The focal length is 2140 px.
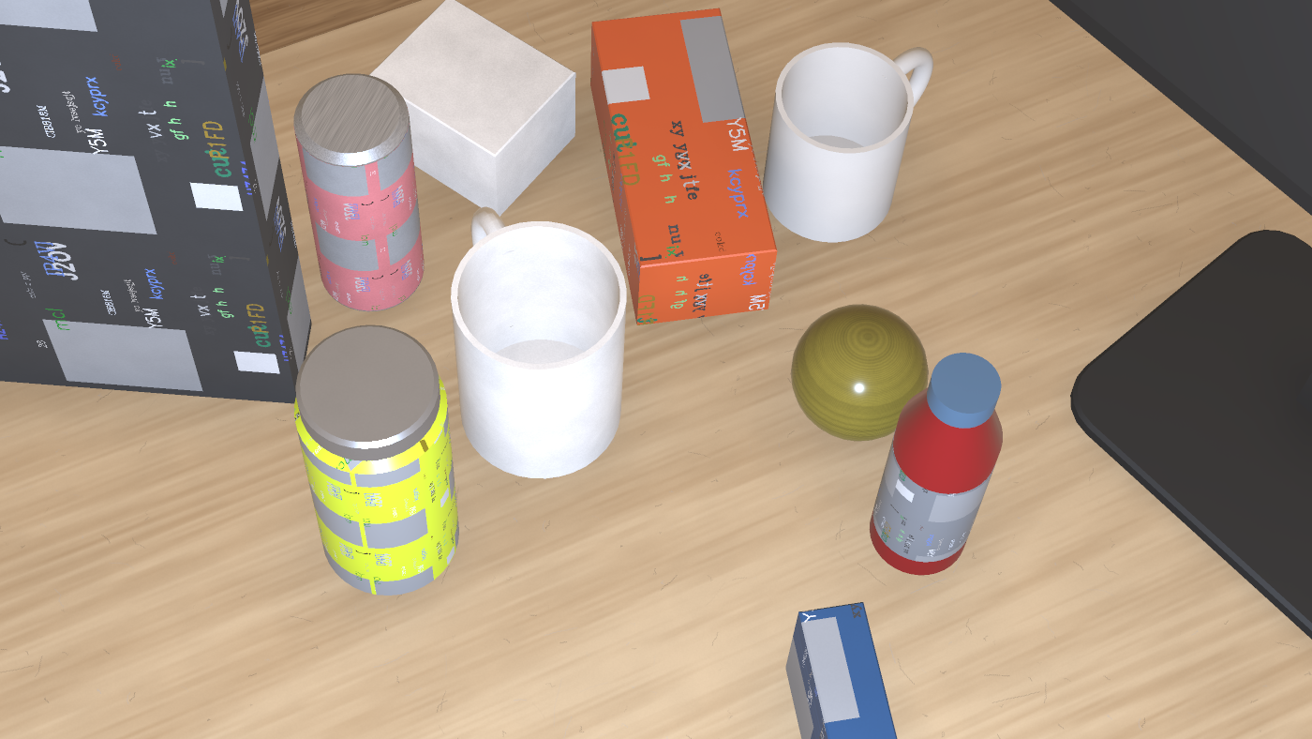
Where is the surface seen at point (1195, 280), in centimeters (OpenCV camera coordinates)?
(27.9, -4.6, 110.3)

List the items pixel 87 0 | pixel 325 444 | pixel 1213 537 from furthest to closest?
pixel 1213 537
pixel 325 444
pixel 87 0

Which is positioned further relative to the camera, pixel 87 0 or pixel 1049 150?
pixel 1049 150

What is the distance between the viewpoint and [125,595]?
1.003 m

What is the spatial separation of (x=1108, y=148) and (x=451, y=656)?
454mm

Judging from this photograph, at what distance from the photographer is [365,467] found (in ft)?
2.936

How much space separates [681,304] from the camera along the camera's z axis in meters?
1.077

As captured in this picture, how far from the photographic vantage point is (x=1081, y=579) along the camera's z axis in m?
1.026

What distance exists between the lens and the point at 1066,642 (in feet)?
3.311

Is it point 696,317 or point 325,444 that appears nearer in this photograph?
point 325,444

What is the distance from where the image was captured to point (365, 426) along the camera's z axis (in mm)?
884

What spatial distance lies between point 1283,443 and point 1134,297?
0.359 feet

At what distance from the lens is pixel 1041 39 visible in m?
1.193

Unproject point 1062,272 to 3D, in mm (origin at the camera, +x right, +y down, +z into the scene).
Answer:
(212, -51, 1115)

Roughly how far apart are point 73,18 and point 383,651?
1.102 feet

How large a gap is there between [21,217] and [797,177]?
381mm

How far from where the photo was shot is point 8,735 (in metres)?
0.966
